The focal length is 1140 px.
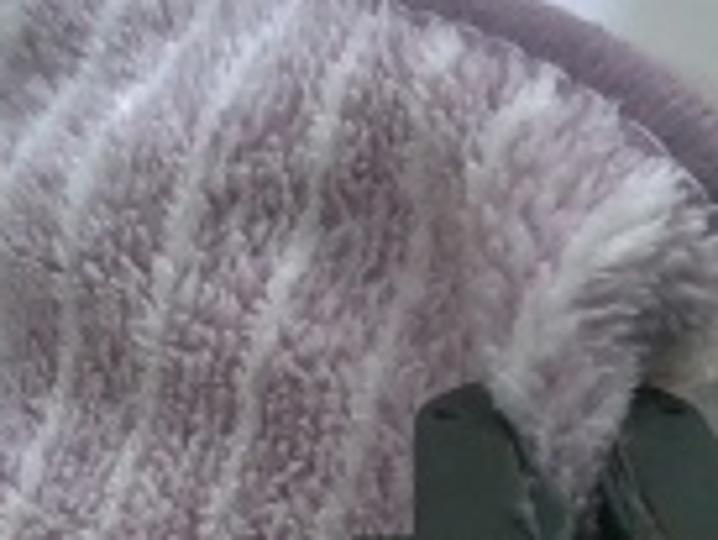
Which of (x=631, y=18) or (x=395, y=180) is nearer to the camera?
(x=395, y=180)

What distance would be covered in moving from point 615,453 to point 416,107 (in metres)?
0.043

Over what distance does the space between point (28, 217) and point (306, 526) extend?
51 millimetres

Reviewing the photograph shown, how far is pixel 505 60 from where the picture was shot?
0.116 metres

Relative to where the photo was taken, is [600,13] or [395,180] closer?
[395,180]

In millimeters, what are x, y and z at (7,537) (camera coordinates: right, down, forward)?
(-41, 32, 135)

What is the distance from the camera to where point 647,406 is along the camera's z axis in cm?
9.7

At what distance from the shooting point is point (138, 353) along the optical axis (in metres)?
0.129

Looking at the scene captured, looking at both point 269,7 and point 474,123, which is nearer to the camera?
point 474,123

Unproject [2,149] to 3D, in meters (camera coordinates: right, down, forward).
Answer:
(-0.042, -0.014, 0.141)

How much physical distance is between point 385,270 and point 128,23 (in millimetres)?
49

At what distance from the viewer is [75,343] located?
5.25 inches

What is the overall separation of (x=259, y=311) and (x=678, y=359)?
0.045m

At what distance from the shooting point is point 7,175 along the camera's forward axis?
139 millimetres

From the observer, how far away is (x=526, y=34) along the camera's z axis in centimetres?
11.7

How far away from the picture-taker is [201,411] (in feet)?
0.407

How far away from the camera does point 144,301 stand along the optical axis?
0.423 feet

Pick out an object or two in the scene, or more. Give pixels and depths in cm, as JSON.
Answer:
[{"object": "towel", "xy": [180, 385], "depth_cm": 12.6}]
